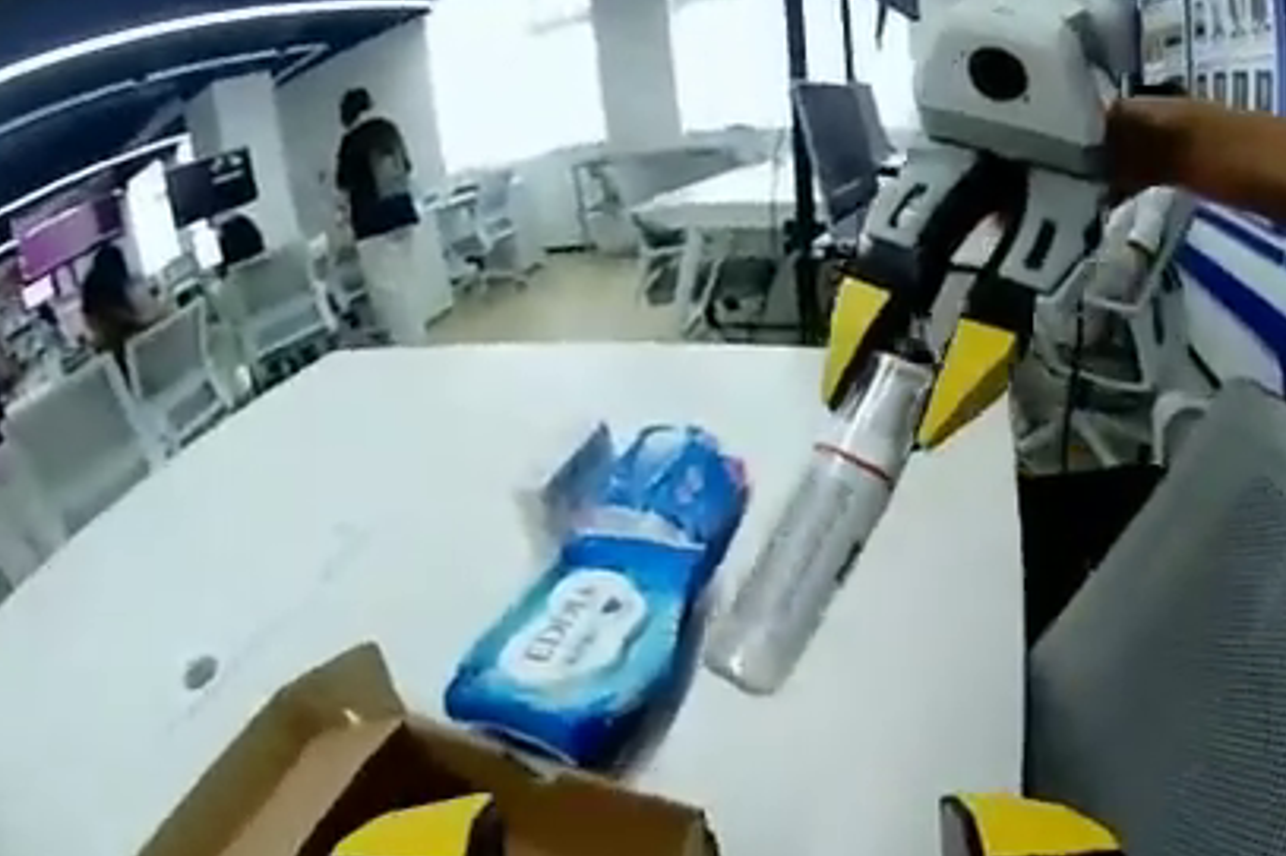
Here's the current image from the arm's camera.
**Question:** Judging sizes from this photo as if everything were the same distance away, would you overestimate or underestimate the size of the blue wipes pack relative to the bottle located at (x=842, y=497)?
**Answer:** Underestimate.

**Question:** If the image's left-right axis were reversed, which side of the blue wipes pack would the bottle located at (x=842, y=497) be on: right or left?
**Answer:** Left.

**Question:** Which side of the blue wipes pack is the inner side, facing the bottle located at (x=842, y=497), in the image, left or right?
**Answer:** Right.

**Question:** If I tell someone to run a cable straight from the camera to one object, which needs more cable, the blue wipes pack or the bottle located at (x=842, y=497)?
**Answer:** The blue wipes pack.

